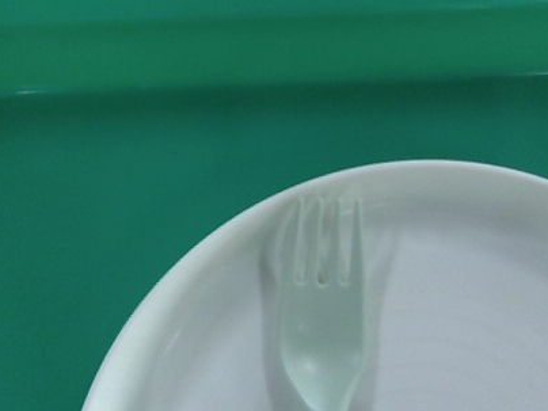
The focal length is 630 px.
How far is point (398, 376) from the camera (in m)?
0.175
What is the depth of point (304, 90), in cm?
18.4
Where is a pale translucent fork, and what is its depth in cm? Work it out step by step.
Position in the image: (322, 296)
Endpoints: (280, 359), (365, 359)
Apparent size = 365 - 280 = 85 px
Physical size ~ 2.4 cm
Depth = focal length * physical size / apparent size = 630 * 2.4 / 85 = 17.8 cm
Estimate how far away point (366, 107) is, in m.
0.185
